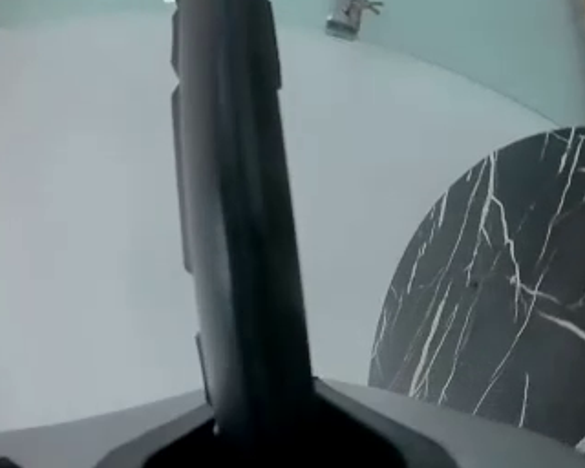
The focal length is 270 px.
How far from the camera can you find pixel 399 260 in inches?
28.08

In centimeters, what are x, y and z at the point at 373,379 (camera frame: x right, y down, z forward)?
(21.9, 38.2, 66.5)

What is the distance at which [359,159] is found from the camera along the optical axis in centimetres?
69.1

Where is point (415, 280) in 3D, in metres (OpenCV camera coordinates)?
(0.284, 0.105, 0.604)

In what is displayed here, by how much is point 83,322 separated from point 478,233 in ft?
3.40

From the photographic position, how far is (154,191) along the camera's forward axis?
2.262ft

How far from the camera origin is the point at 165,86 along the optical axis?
2.194 ft

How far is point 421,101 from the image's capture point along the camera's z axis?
665mm

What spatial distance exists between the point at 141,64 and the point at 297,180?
56.0 cm

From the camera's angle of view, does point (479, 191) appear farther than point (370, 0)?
No

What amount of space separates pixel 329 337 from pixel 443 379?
0.35 meters

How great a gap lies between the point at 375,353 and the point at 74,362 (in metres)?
0.95

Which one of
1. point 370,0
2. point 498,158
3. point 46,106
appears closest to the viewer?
point 498,158

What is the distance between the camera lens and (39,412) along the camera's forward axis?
27.65 inches

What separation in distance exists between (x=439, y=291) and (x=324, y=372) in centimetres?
41.7

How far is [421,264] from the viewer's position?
59.5 cm

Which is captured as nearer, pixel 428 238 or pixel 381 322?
pixel 428 238

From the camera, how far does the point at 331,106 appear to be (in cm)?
67.8

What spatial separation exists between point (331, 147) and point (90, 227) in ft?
2.33

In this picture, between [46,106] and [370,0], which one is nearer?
[370,0]

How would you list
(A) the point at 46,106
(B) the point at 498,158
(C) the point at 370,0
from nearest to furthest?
(B) the point at 498,158 < (C) the point at 370,0 < (A) the point at 46,106

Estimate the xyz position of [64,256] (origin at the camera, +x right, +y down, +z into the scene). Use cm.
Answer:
(-68.5, 6.3, 68.2)

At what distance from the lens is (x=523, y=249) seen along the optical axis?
32.3 centimetres
